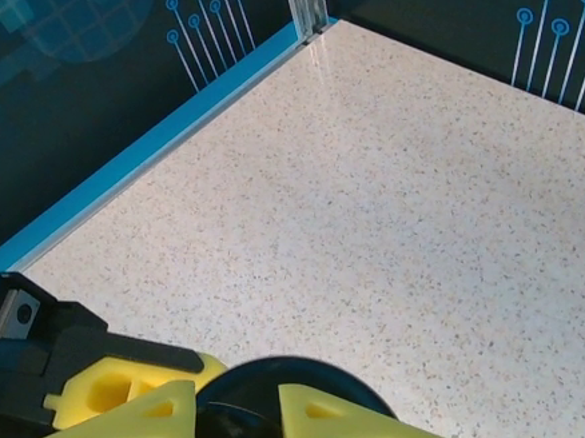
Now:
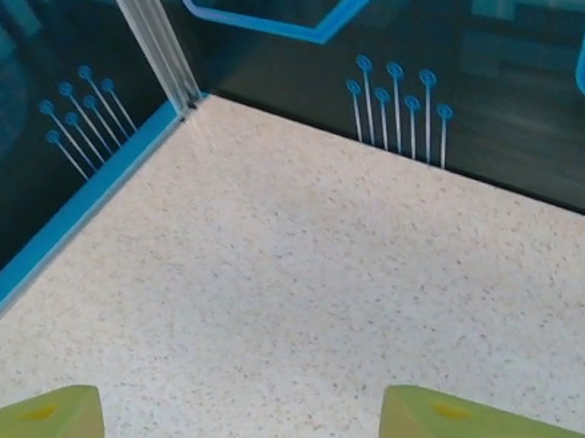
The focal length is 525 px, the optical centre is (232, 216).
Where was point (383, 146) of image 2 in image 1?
[541, 92]
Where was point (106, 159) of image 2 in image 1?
[220, 73]
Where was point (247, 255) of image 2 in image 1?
[368, 187]
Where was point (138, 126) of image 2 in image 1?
[257, 44]
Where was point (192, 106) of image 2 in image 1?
[318, 31]
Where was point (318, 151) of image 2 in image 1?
[461, 90]
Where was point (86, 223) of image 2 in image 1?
[192, 134]
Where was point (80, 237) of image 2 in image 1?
[185, 146]
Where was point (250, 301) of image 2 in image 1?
[366, 234]
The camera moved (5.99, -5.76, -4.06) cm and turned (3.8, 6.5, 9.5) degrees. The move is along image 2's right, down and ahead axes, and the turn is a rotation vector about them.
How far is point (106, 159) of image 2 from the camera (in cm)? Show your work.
In image 1: (220, 73)
Lens distortion: small
Without the rotation = (220, 73) rotated by (-3.8, -6.5, -9.5) degrees = (140, 117)
Parallax in y = 117 - 159 = -42 px
Pixels from centre = 117 - 216 = -99 px
Depth = (focal length * move down - pixels from centre * move ahead) / parallax = (525 * (-5.76) - (-99) * (-4.06)) / (-42) = (-3024 - 401.94) / (-42) = -3425.94 / (-42) = 81.6 cm
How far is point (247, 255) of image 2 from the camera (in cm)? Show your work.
In image 1: (368, 187)
Lens distortion: small
Without the rotation = (368, 187) rotated by (-3.8, -6.5, -9.5) degrees = (302, 205)
Parallax in x = 302 - 247 = 55 px
Pixels from centre = 302 - 232 = 70 px
Depth = (focal length * move right - pixels from centre * move ahead) / parallax = (525 * 5.99 - 70 * (-4.06)) / 55 = (3144.75 - (-284.2)) / 55 = 3428.95 / 55 = 62.3 cm
